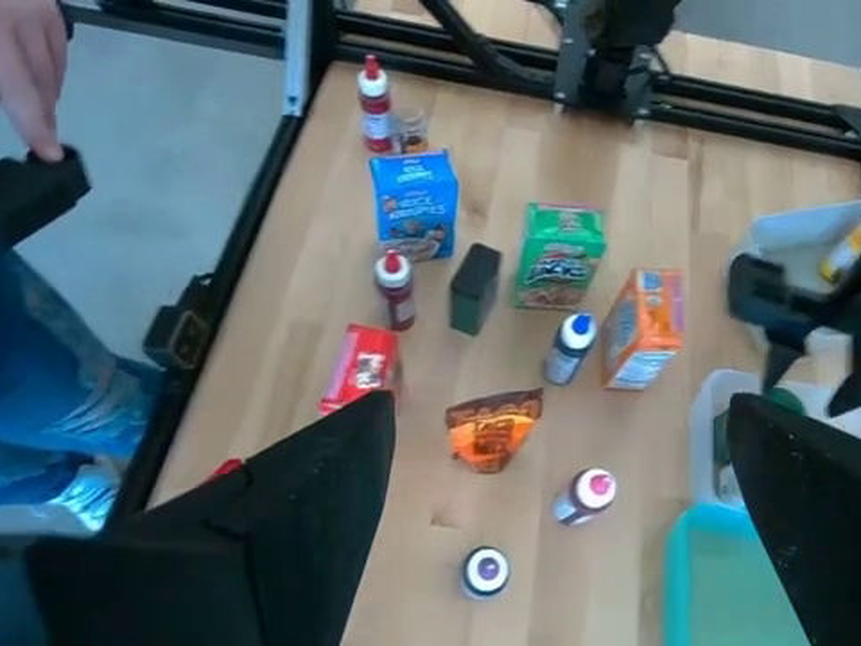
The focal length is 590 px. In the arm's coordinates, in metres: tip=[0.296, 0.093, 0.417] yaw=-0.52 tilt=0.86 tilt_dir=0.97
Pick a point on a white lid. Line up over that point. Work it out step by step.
White lid: pixel (485, 567)
Going straight down, the gripper lands at: (481, 575)
Error right in the image ≈ 0.003 m
Error up in the image ≈ 0.005 m
Image right, in the arm's axes = (cos(yaw), sin(yaw)) = (cos(-0.52), sin(-0.52)) = (0.868, -0.497)
Image up, in the arm's axes = (-sin(yaw), cos(yaw)) = (0.497, 0.868)
Move = error right × image right + error up × image up = 0.003 × (0.868, -0.497) + 0.005 × (0.497, 0.868) = (0.005, 0.003) m
Target = tip + move = (0.296, 0.093) + (0.005, 0.003) = (0.301, 0.096) m
Distance to move = √(0.005² + 0.003²) = 0.006 m
Lined up to begin with (within 0.02 m)? 0.006 < 0.02, so yes
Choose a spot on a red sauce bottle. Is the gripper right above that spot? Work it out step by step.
Red sauce bottle: pixel (393, 266)
Going straight down, the gripper lands at: (481, 575)
Error right in the image ≈ -0.084 m
Error up in the image ≈ 0.243 m
Image right, in the arm's axes = (cos(yaw), sin(yaw)) = (cos(-0.52), sin(-0.52)) = (0.868, -0.497)
Image up, in the arm's axes = (-sin(yaw), cos(yaw)) = (0.497, 0.868)
Move = error right × image right + error up × image up = -0.084 × (0.868, -0.497) + 0.243 × (0.497, 0.868) = (0.048, 0.253) m
Target = tip + move = (0.296, 0.093) + (0.048, 0.253) = (0.344, 0.346) m
Distance to move = √(0.048² + 0.253²) = 0.258 m
Lined up (within 0.02 m)? 0.258 ≥ 0.02, so no
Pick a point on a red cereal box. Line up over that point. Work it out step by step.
Red cereal box: pixel (368, 370)
Going straight down, the gripper lands at: (481, 575)
Error right in the image ≈ -0.090 m
Error up in the image ≈ 0.136 m
Image right, in the arm's axes = (cos(yaw), sin(yaw)) = (cos(-0.52), sin(-0.52)) = (0.868, -0.497)
Image up, in the arm's axes = (-sin(yaw), cos(yaw)) = (0.497, 0.868)
Move = error right × image right + error up × image up = -0.090 × (0.868, -0.497) + 0.136 × (0.497, 0.868) = (-0.011, 0.163) m
Target = tip + move = (0.296, 0.093) + (-0.011, 0.163) = (0.285, 0.256) m
Distance to move = √((-0.011)² + 0.163²) = 0.163 m
Lined up to begin with (within 0.02 m)? 0.163 ≥ 0.02, so no
